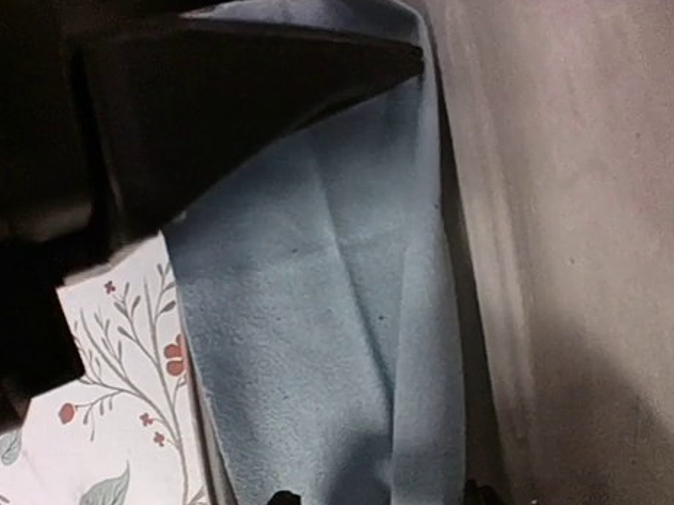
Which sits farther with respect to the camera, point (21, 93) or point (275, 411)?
point (275, 411)

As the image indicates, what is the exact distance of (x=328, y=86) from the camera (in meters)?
0.072

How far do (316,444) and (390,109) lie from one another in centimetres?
7.8

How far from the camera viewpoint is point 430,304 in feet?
0.338

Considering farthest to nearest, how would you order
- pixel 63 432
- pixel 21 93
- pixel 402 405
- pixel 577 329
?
pixel 63 432 > pixel 402 405 > pixel 577 329 > pixel 21 93

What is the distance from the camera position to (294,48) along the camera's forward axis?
66 mm

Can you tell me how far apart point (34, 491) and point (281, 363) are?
112 mm

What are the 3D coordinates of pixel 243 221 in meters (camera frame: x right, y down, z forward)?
(-0.022, -0.007, 0.115)

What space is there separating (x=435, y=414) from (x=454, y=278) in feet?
0.095

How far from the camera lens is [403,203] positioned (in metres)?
0.110

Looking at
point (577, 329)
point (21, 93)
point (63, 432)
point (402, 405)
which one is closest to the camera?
point (21, 93)

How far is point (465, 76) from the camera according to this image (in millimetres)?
102

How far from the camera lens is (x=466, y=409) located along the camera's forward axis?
100 mm

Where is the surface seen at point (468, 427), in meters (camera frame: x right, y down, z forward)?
(0.028, 0.037, 0.099)

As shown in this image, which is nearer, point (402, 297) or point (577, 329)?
point (577, 329)

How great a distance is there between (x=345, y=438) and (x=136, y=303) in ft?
0.227

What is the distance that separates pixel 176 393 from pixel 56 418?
0.050 metres

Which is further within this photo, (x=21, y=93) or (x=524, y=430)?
(x=524, y=430)

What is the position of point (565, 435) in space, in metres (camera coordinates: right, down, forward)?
(0.045, 0.036, 0.086)

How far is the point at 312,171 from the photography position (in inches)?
4.50

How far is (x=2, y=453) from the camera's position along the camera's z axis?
0.463 feet

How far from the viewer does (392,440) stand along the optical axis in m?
0.104

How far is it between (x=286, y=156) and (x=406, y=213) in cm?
3.1
